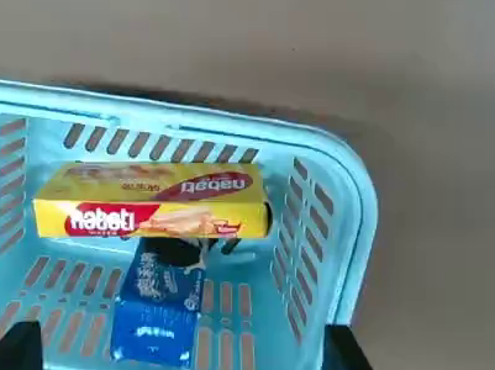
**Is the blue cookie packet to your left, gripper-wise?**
yes

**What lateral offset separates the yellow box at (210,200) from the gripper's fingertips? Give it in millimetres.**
4 right

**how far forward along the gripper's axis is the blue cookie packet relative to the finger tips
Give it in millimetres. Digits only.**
180

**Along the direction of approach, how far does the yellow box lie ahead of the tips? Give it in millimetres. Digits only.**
253

